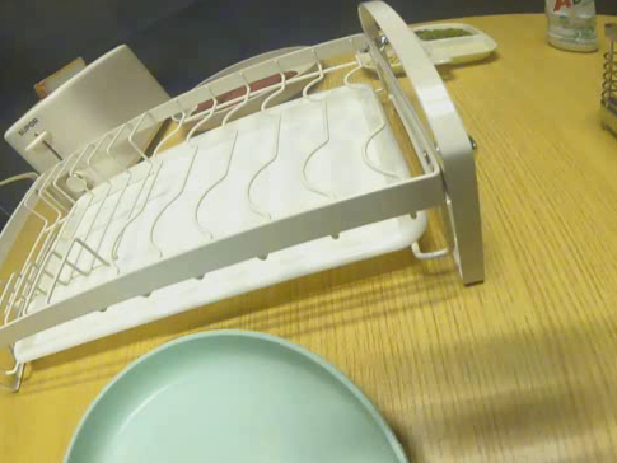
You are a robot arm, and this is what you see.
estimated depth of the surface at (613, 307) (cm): 16
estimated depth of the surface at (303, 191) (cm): 31
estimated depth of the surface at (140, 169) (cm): 45
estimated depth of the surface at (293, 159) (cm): 34
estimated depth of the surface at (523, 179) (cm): 25
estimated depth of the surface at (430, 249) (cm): 23
